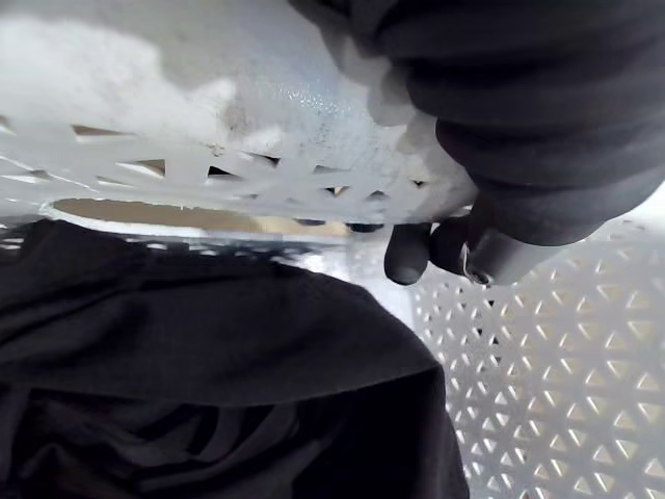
how about the spot at (140,139), is it farther than 0.05m from the camera
True or false? true
What's the range from the camera to the spot at (150,177)? 0.081m
How far off is the spot at (56,437) from whoever took this picture? 0.145m
Please tell me the depth of the spot at (280,388) as seen from the camera. 0.125m
the depth at the spot at (306,296)? 0.154m
